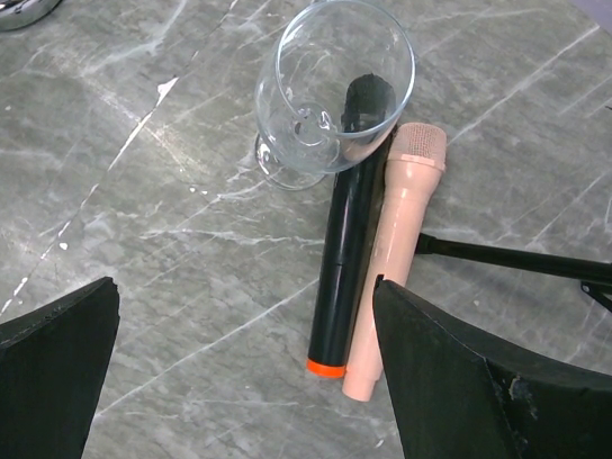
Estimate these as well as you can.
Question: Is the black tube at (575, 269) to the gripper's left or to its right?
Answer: Right.

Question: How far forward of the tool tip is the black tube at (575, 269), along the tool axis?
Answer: 7.6 cm.

